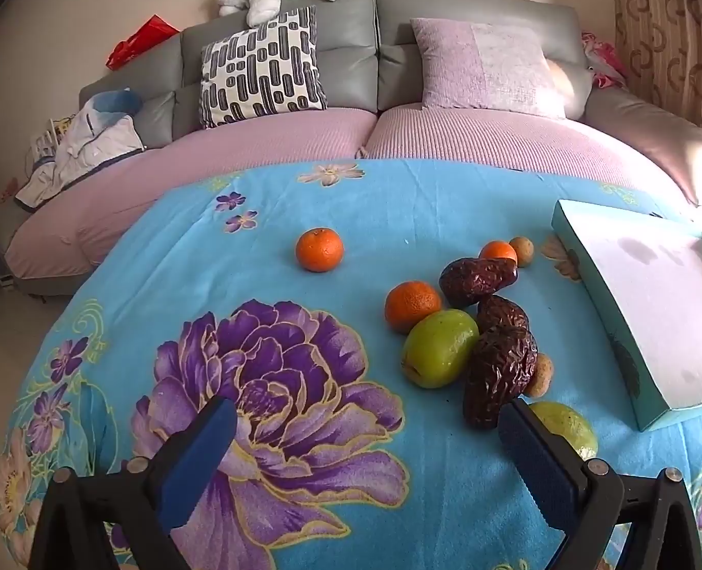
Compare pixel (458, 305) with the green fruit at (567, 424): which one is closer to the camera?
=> The green fruit at (567, 424).
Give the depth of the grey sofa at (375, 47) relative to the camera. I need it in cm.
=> 84.7 cm.
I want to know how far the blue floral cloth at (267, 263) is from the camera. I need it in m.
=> 0.275 m.
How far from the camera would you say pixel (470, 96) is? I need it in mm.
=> 659 mm.
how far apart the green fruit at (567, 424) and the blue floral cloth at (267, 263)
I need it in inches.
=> 10.0 in.
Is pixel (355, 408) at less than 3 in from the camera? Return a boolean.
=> False
